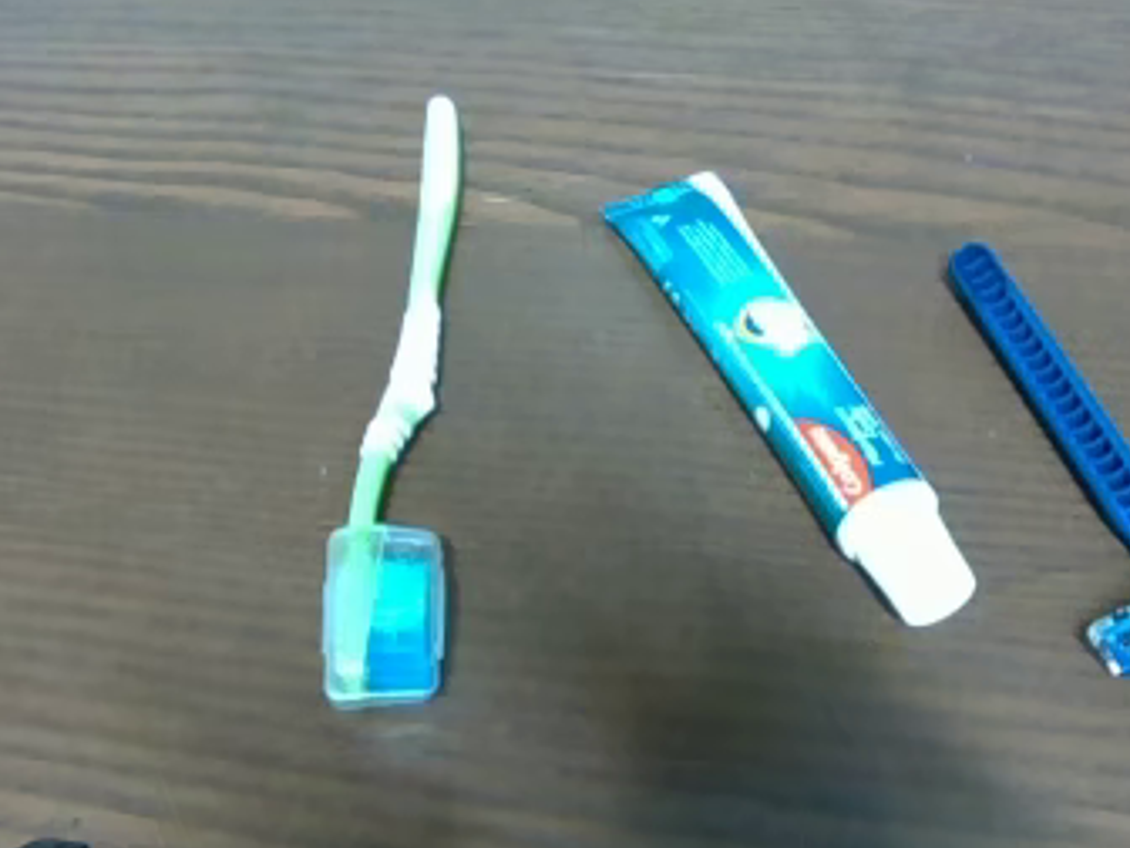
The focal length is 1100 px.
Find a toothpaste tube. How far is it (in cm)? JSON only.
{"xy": [687, 230], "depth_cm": 27.0}
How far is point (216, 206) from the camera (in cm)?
30.5
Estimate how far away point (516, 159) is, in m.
0.312
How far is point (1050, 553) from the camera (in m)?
0.234
